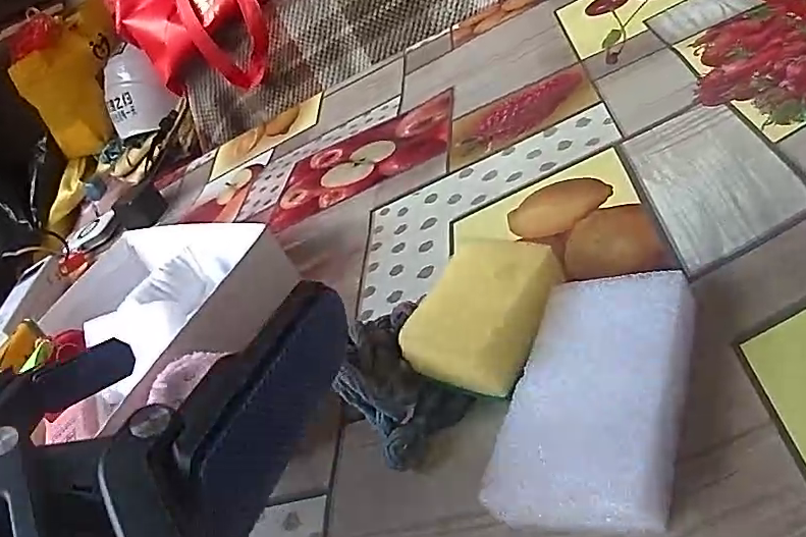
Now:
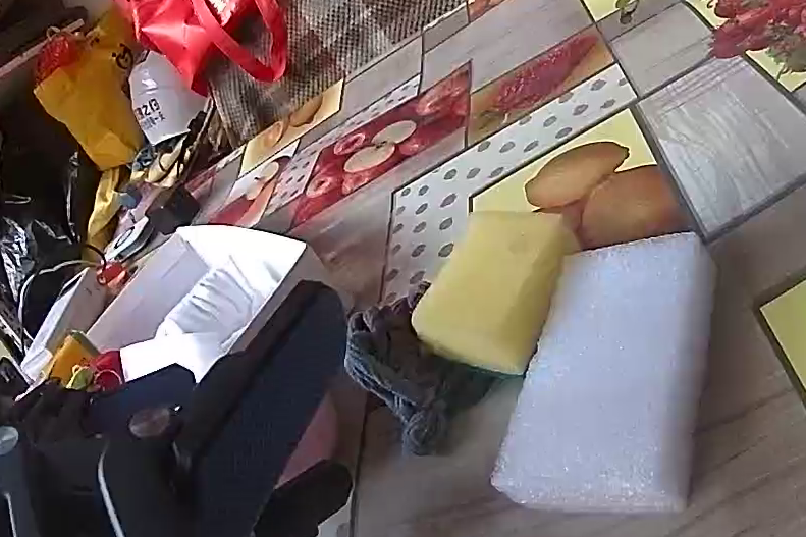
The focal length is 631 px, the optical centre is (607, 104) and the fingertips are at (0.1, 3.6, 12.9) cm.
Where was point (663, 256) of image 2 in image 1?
[650, 291]
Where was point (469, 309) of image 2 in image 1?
[454, 331]
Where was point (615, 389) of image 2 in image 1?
[600, 414]
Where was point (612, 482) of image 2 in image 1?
[597, 502]
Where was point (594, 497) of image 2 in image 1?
[578, 516]
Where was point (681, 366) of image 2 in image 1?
[665, 396]
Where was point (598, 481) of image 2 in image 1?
[583, 500]
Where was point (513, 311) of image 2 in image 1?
[498, 335]
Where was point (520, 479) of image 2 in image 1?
[505, 496]
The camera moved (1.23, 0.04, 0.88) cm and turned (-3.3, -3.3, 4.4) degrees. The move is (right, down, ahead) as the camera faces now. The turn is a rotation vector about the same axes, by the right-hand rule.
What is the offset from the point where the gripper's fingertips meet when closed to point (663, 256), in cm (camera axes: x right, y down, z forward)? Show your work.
Match in image 1: (650, 291)
Lens distortion: small
With the camera's turn undone = (650, 291) rotated by (3.3, 3.3, -4.4) degrees = (698, 248)
Parallax in x = 698 - 663 = 35 px
Pixels from centre = 698 - 607 = 91 px
Depth = (focal length · move right - pixels from centre · move ahead) / parallax = (631 · 1.23 - 91 · 0.88) / 35 = (776.13 - 80.08) / 35 = 696.05 / 35 = 19.9 cm
Right of the camera = (x - centre x) · depth / focal length = (663 - 607) · 19.9 / 631 = 1.8 cm
Down from the camera = (y - centre y) · depth / focal length = (256 - 104) · 19.9 / 631 = 4.8 cm
From the fingertips = (right, down, depth) - fingertips = (1.8, 4.8, 19.9) - (0.1, 3.6, 12.9) = (1.7, 1.2, 7.0) cm
Between the fingers? no
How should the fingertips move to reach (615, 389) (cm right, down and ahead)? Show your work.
Match in image 1: (600, 414)
Lens distortion: large, but it mostly cancels out here
With the camera's turn undone = (600, 414) rotated by (3.3, 3.3, -4.4) degrees = (658, 369)
Parallax in x = 658 - 615 = 43 px
Pixels from centre = 658 - 607 = 51 px
Depth = (focal length · move right - pixels from centre · move ahead) / parallax = (631 · 1.23 - 51 · 0.88) / 43 = (776.13 - 44.88) / 43 = 731.25 / 43 = 17.0 cm
Right of the camera ≈ 0.2 cm
Down from the camera ≈ 8.3 cm
From the fingertips = (right, down, depth) - fingertips = (0.2, 8.3, 17.0) - (0.1, 3.6, 12.9) = (0.1, 4.7, 4.1) cm
Between the fingers? no
